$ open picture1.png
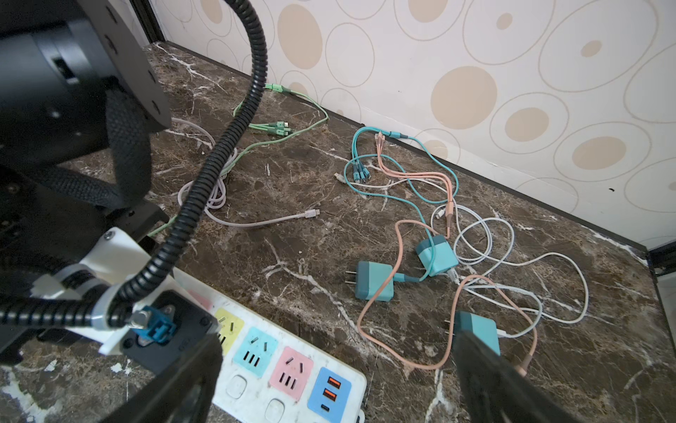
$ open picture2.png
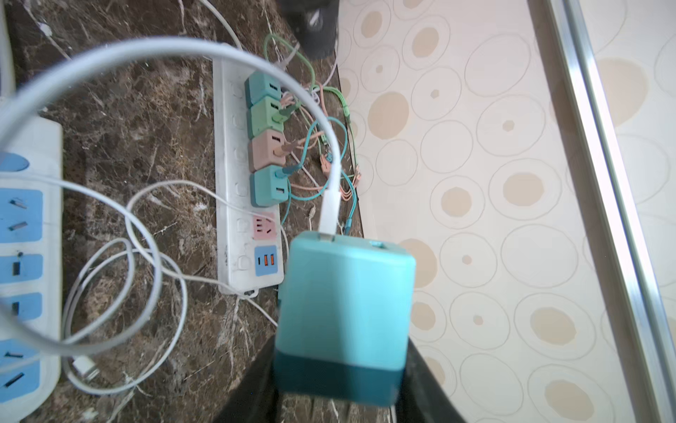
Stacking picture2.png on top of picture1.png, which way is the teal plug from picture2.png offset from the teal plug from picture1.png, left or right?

left

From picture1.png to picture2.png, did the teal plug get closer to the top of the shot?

yes

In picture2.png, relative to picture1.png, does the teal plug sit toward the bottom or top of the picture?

top

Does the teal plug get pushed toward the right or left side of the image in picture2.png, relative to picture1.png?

left

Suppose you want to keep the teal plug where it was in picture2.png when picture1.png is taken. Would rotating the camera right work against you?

no

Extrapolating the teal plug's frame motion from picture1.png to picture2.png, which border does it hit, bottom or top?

top

